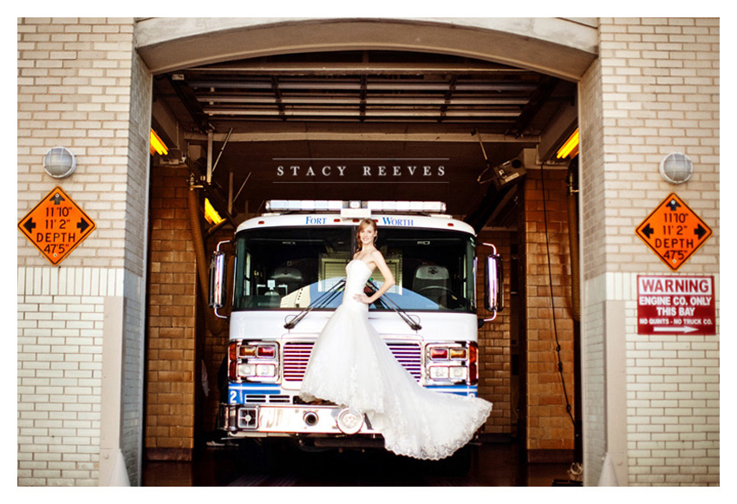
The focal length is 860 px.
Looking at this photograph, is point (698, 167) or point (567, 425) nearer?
point (698, 167)

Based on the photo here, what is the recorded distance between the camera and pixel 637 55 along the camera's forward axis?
7.94 metres

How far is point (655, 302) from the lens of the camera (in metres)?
7.66

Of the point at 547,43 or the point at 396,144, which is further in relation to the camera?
the point at 396,144

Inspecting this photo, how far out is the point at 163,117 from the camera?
11102 millimetres

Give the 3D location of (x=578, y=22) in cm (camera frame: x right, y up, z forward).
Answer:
(197, 215, 808)

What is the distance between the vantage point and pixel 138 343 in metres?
8.09

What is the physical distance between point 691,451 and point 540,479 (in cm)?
226

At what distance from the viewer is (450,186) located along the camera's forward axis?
14.7 meters

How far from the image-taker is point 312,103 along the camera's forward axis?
423 inches

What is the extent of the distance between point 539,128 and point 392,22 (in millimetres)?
4374

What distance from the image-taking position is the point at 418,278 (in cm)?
843

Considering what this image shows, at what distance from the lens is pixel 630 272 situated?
25.3 ft

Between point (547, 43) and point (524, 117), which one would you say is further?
point (524, 117)

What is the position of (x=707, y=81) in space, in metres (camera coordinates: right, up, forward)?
(3.10, 1.56, 7.91)

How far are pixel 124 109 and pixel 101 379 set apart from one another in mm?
2414

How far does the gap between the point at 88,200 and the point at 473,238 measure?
3.72 m

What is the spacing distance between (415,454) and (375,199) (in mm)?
8740

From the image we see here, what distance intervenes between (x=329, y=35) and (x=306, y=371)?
3197 mm

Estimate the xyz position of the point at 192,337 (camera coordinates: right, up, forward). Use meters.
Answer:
(-2.41, -1.18, 11.88)

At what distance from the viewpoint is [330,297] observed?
827 centimetres
